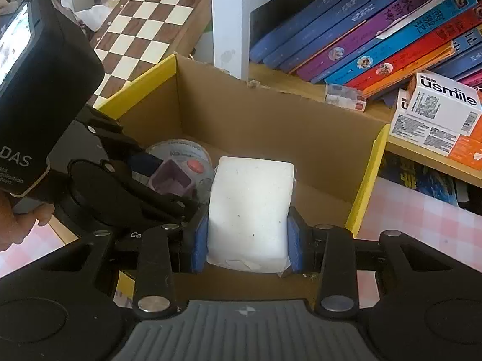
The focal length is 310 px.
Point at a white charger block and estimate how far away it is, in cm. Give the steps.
Position in the image: (251, 191)
Endpoints: (247, 271), (253, 158)
Span in pixels = √((253 − 247)² + (271 − 158)²) = 113 px
Actual span ≈ 5.1 cm
Distance from the camera = focal length × actual span / span in pixels = 310 × 5.1 / 113 = 14.0 cm
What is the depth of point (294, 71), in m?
0.441
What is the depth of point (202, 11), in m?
0.399
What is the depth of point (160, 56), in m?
0.363
